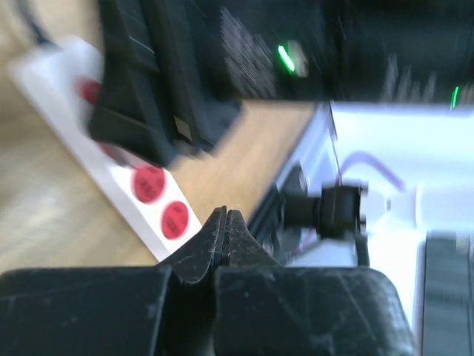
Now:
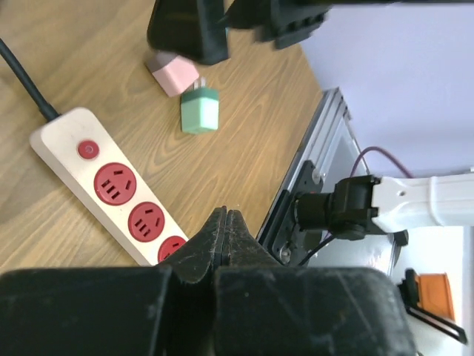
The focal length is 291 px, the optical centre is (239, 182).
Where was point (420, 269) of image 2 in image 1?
hidden
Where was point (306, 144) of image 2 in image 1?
[295, 149]
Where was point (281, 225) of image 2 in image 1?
[268, 218]
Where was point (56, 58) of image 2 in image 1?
out of view
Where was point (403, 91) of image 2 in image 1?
[388, 115]
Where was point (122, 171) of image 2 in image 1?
hidden
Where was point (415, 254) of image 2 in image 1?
hidden
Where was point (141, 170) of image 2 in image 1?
hidden
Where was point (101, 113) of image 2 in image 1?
hidden
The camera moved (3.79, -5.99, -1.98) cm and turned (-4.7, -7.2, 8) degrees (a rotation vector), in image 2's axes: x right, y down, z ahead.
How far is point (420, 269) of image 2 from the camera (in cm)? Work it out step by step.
In image 1: hidden, so can't triangulate
Depth by eye ≈ 206.2 cm
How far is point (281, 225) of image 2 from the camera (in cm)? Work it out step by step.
In image 1: (268, 218)
Lens distortion: small
With the camera's turn undone = (268, 218) rotated by (4.7, 7.2, -8) degrees = (308, 187)
Shift in y = 187 - 225 = -38 px
Pixels from centre = 187 - 182 = 5 px
Depth = (focal length · move down - pixels from centre · move ahead) / shift = (291 · (-5.99) - 5 · (-1.98)) / (-38) = (-1743.09 - (-9.9)) / (-38) = -1733.19 / (-38) = 45.6 cm
